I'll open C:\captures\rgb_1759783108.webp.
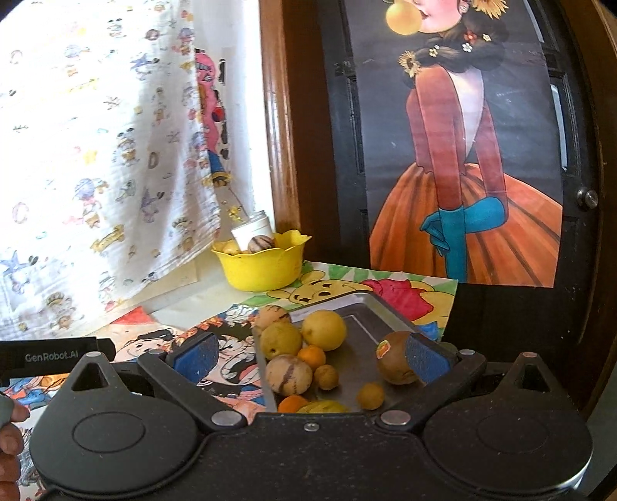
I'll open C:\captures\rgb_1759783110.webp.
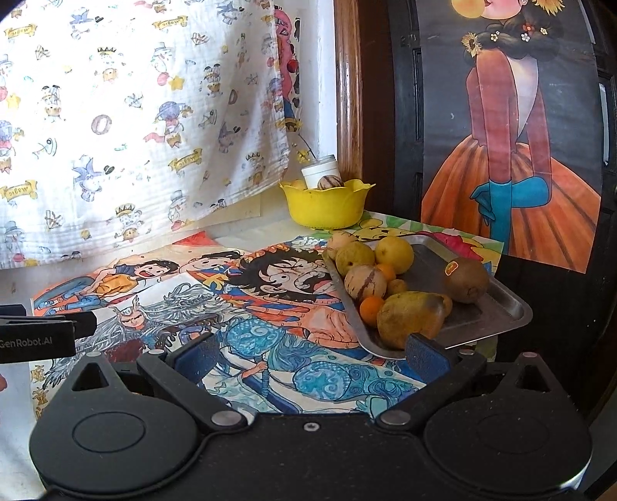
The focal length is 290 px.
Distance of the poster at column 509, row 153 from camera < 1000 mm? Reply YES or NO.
YES
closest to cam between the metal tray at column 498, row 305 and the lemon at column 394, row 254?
The metal tray
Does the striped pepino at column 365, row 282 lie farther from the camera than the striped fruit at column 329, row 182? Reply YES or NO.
NO
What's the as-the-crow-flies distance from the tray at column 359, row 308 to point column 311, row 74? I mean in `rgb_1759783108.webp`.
690 mm
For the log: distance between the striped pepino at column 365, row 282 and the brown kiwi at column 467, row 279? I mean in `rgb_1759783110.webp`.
118 mm
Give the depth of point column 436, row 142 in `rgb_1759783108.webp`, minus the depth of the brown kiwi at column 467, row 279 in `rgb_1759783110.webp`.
409 mm
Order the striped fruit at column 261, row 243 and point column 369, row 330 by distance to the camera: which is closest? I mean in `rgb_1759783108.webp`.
Point column 369, row 330
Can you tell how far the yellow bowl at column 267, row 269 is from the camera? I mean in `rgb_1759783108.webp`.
557 mm
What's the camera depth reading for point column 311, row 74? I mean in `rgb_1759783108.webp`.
716 mm
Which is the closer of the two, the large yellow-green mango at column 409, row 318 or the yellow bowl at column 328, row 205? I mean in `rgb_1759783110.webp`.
The large yellow-green mango
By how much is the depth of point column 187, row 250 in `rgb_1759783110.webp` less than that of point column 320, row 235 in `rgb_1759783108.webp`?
297 mm
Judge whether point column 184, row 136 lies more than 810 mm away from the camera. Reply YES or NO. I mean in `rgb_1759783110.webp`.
NO
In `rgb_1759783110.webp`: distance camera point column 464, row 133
712 mm
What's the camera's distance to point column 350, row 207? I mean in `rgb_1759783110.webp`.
604 mm
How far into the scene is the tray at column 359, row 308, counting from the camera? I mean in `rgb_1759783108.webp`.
456 mm
